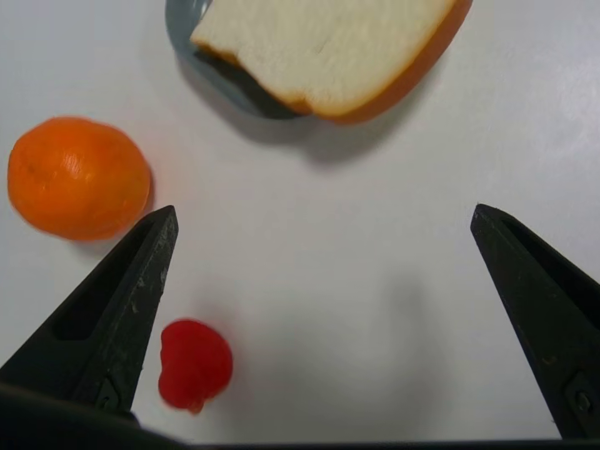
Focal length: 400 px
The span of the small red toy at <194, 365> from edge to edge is 4 centimeters.
